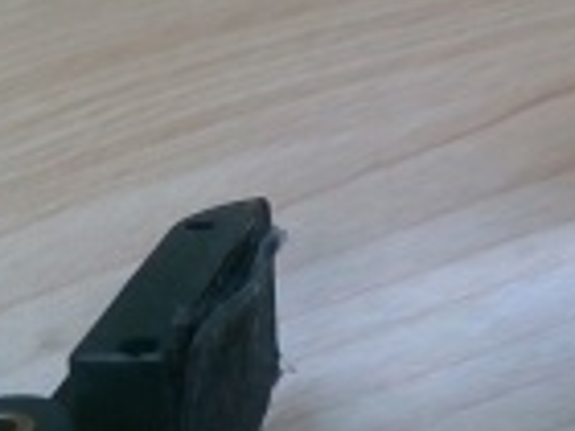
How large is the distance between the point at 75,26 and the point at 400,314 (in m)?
0.075

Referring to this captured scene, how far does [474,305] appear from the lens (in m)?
0.123

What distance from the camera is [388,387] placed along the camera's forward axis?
11.7 cm

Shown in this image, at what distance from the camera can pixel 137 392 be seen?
69 mm

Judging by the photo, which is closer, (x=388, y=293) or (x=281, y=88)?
(x=388, y=293)

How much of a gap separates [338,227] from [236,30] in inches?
1.67

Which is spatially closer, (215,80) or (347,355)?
(347,355)

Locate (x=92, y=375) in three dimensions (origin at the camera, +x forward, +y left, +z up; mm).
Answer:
(69, 14, -12)

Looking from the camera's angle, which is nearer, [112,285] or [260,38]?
[112,285]

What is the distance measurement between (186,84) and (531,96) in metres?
0.056

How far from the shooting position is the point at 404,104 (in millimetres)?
142

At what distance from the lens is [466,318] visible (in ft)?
0.400

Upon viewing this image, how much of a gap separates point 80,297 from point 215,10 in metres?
0.056

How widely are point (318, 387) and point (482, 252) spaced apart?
0.031 meters

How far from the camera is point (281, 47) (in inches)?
5.91

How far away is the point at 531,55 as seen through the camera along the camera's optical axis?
146mm

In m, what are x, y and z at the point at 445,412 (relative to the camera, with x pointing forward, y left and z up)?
(0.115, -0.021, -0.026)

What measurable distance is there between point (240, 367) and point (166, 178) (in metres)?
0.059

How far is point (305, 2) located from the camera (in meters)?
0.155

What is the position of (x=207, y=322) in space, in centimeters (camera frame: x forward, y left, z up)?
(7.6, 0.6, -0.9)

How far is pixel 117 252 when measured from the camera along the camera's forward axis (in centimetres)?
13.2
